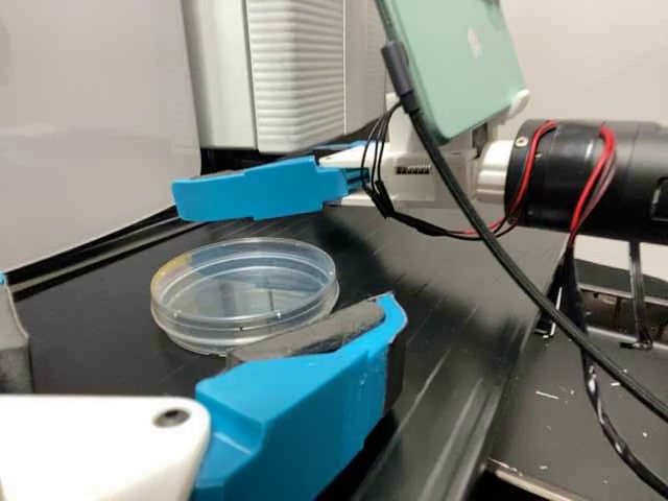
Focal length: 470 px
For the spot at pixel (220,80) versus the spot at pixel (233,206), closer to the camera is the spot at pixel (233,206).
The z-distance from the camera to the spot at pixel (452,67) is 20.1 centimeters.
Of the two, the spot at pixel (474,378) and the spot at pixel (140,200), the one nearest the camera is the spot at pixel (474,378).
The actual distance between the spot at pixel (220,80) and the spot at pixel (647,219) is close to 35.5 centimeters.
